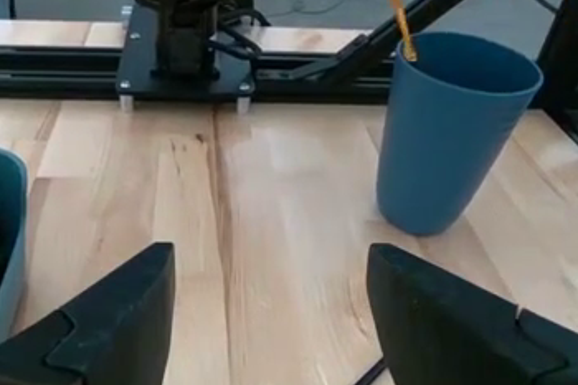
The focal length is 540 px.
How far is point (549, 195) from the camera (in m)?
0.424
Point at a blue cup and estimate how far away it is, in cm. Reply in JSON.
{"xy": [453, 124], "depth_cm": 31.1}
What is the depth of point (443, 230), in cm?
38.0
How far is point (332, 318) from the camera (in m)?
0.318
